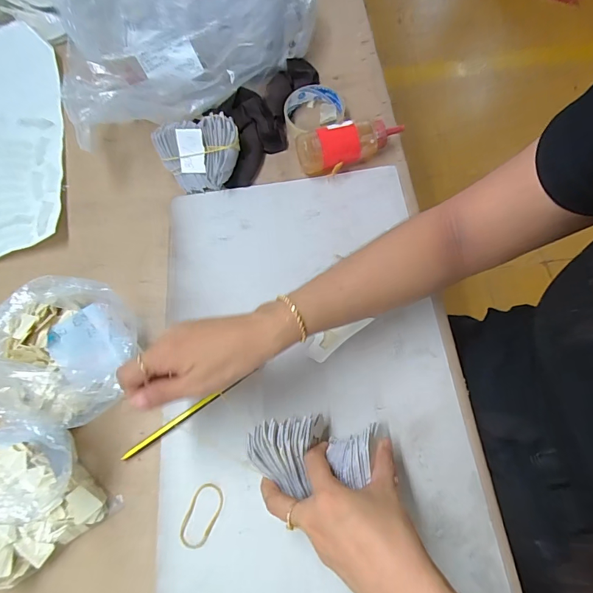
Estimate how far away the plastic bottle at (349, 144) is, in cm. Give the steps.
Endpoints: (296, 152), (404, 129)
True span: about 14.3 cm
Apparent span = sqrt((404 - 296)^2 + (152 - 129)^2) = 110 px
Focal length: about 390 px
Distance = focal length * true span / apparent span = 390 * 14.3 / 110 = 50.7 cm
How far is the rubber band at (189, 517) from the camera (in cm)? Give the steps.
Endpoints: (215, 484), (186, 548)
True span: about 6.6 cm
Apparent span = sqrt((215 - 186)^2 + (548 - 484)^2) = 70 px
Distance = focal length * true span / apparent span = 390 * 6.6 / 70 = 36.8 cm
